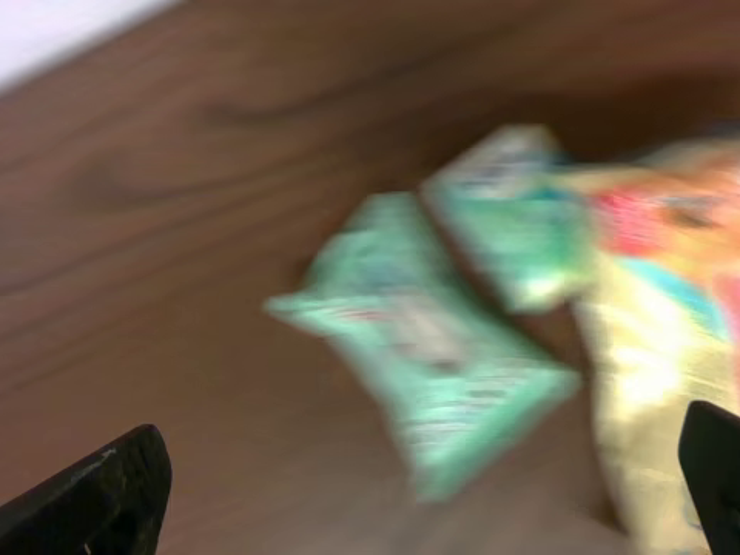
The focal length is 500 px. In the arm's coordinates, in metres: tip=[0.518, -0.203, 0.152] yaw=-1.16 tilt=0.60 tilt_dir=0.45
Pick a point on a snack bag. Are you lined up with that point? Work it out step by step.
Snack bag: pixel (463, 383)
Going straight down, the gripper lands at: (419, 404)
Error right in the image ~ 0.020 m
Error up in the image ~ 0.010 m
Image right, in the arm's axes = (cos(yaw), sin(yaw)) = (cos(-1.16), sin(-1.16)) = (0.399, -0.917)
Image up, in the arm's axes = (-sin(yaw), cos(yaw)) = (0.917, 0.399)
Move = error right * image right + error up * image up = 0.020 * (0.399, -0.917) + 0.010 * (0.917, 0.399) = (0.017, -0.014) m
Goal = tip + move = (0.518, -0.203) + (0.017, -0.014) = (0.535, -0.217) m
Length of the move = sqrt(0.017**2 + (-0.014)**2) = 0.022 m
Lined up (within 0.02 m)? 0.022 >= 0.02, so no
